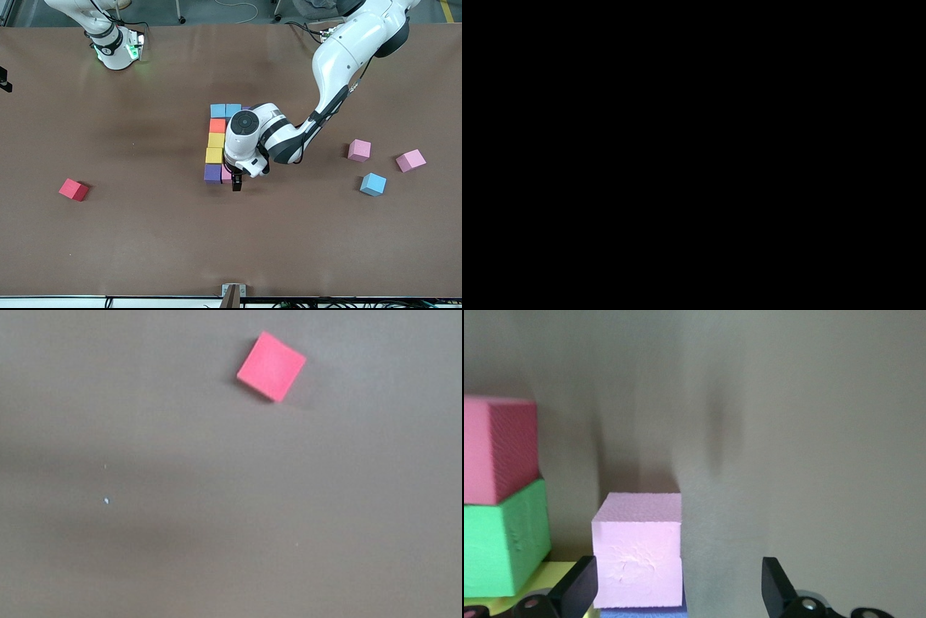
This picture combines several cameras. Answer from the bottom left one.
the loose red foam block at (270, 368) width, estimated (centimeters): 6.4
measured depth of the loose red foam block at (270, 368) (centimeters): 55.5
